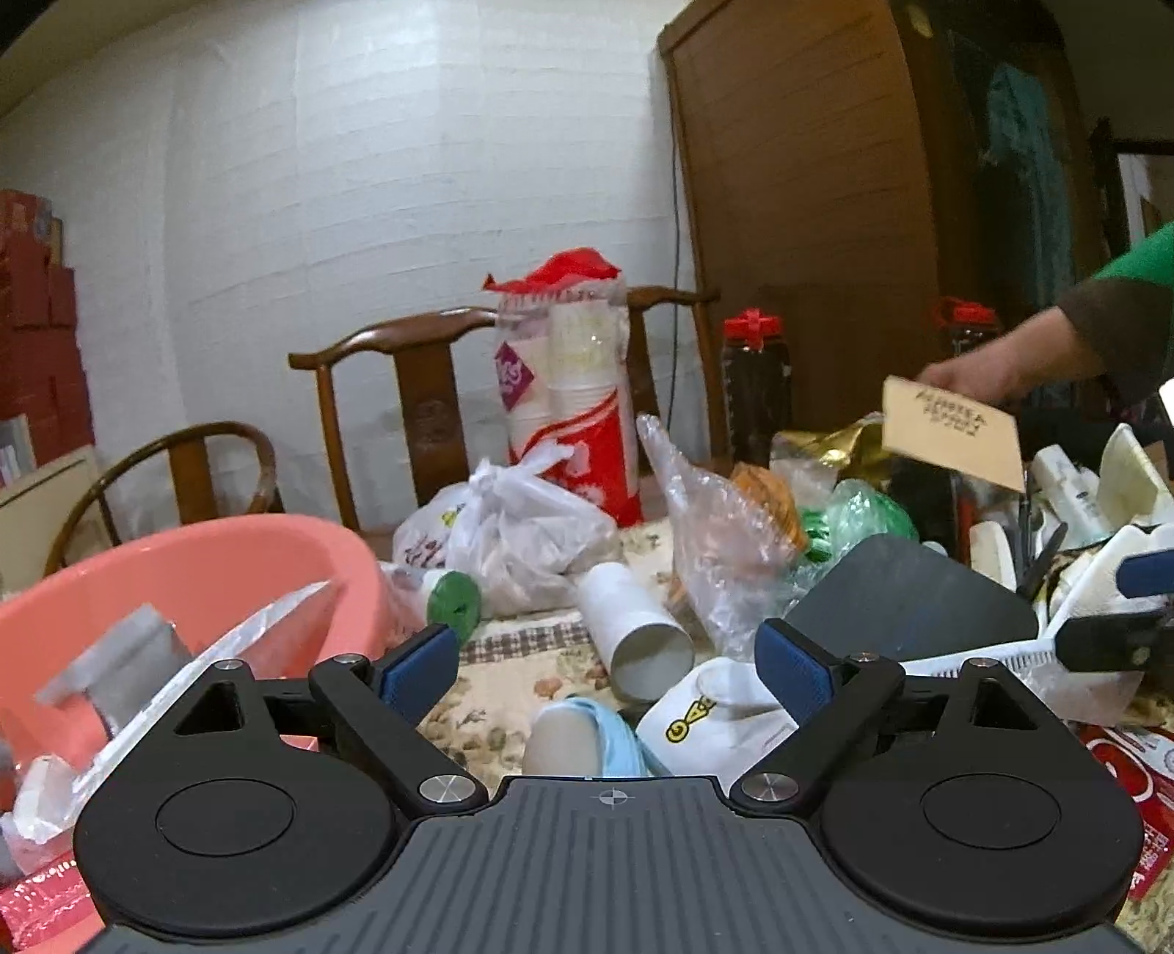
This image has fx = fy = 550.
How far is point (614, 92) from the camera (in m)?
1.19
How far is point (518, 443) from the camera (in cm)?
51.5
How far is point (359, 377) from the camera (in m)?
1.18
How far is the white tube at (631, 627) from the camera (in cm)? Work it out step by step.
Real size ~ 3.8 cm
Opposite edges: (598, 655), (661, 603)
Size in pixels = sqrt((661 - 598)**2 + (655 - 603)**2) = 82 px
Distance from the camera = focal length * real size / size in pixels = 550 * 3.8 / 82 = 25.5 cm
